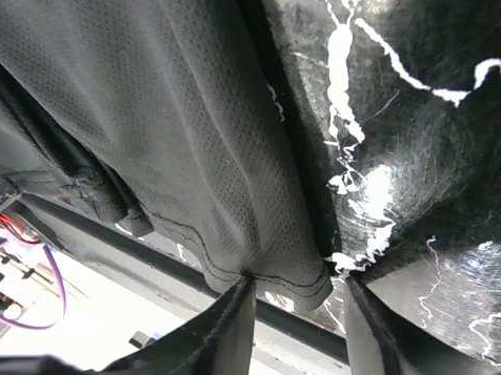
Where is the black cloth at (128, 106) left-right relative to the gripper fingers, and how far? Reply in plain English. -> The horizontal offset in the image from the tool tip to the black cloth at (128, 106) is 5.0 cm to the left.
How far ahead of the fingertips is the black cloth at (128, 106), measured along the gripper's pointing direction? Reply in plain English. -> Moving straight along its axis, the tool tip reaches the level of the black cloth at (128, 106) after 2.5 cm.
